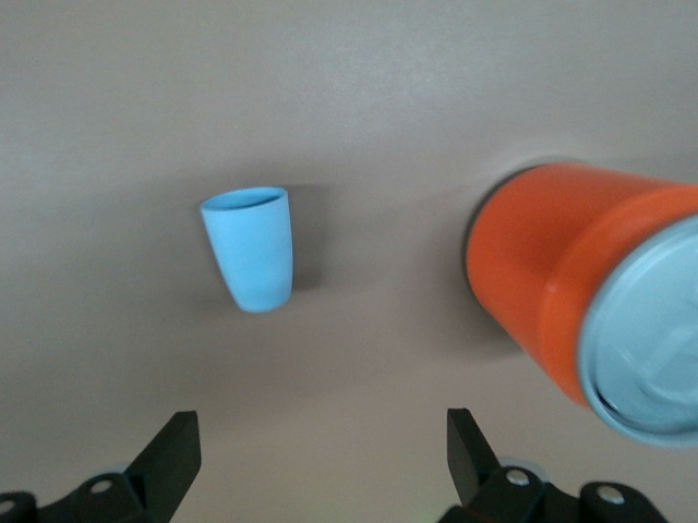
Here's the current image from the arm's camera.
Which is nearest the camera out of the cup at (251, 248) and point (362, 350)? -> The cup at (251, 248)
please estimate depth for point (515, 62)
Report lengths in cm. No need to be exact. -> 39 cm
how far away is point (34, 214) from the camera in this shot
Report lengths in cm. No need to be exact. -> 41 cm
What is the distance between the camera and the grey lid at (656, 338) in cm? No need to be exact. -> 26 cm
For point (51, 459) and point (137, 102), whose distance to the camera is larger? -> Point (51, 459)
